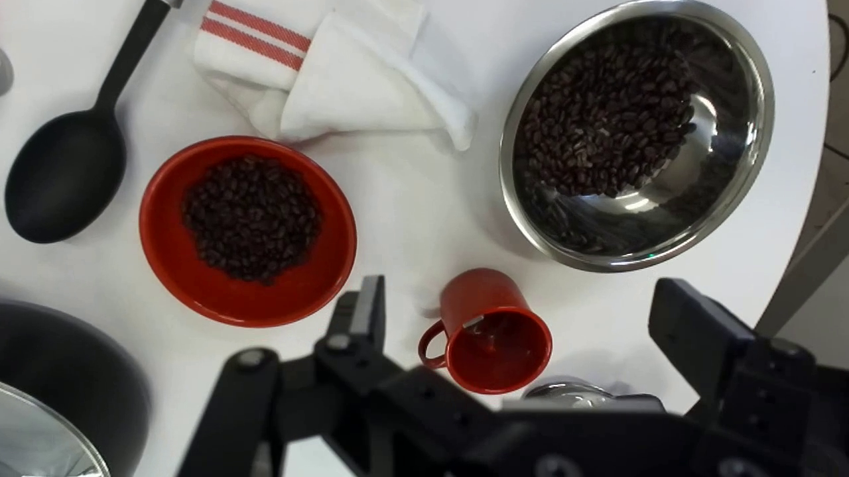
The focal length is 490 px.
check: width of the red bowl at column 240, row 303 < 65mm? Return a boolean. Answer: false
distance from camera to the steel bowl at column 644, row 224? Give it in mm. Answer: 428mm
